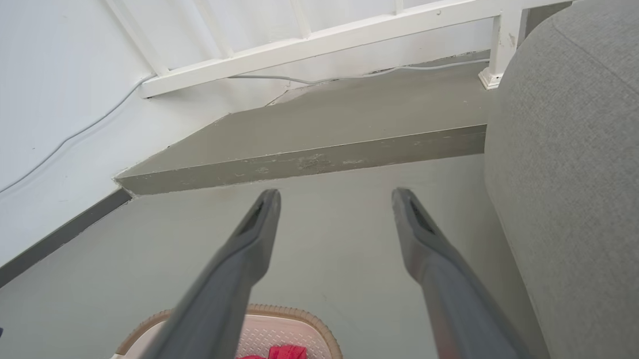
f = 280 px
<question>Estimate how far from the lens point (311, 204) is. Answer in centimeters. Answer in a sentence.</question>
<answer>Point (311, 204) has a depth from the camera of 60.5 cm.</answer>
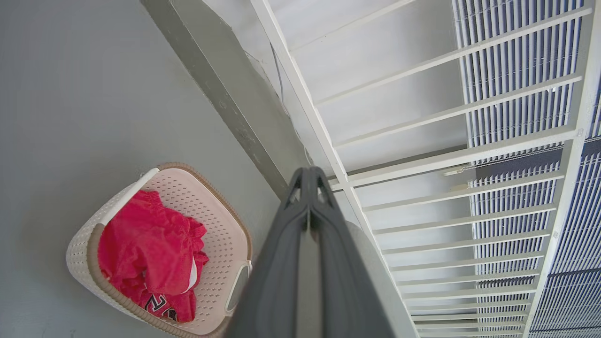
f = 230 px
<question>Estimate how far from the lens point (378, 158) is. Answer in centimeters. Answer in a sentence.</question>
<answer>Point (378, 158) has a depth from the camera of 112.3 cm.</answer>
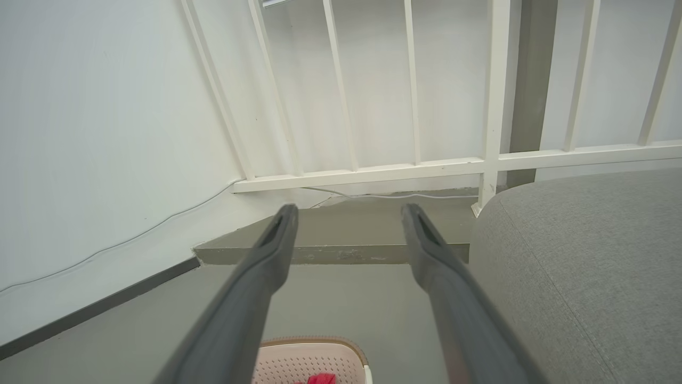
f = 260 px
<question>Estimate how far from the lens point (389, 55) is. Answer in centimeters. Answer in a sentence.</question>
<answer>Point (389, 55) has a depth from the camera of 88.0 cm.</answer>
